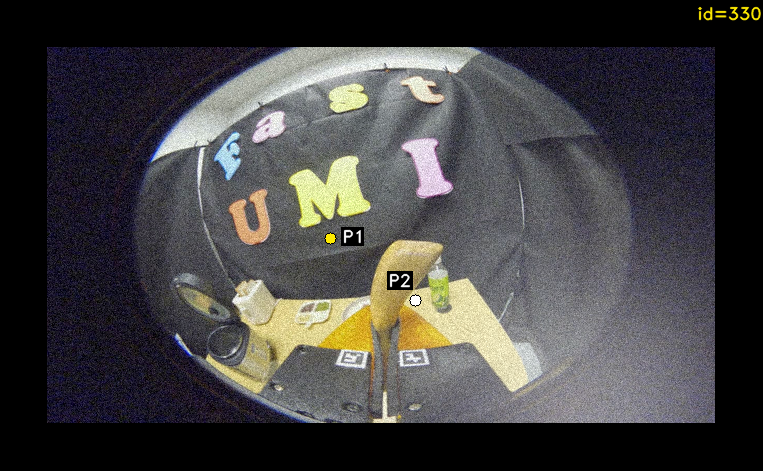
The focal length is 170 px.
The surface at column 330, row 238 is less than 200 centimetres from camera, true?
yes
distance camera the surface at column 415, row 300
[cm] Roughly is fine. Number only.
56
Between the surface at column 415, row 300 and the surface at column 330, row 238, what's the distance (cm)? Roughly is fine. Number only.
48
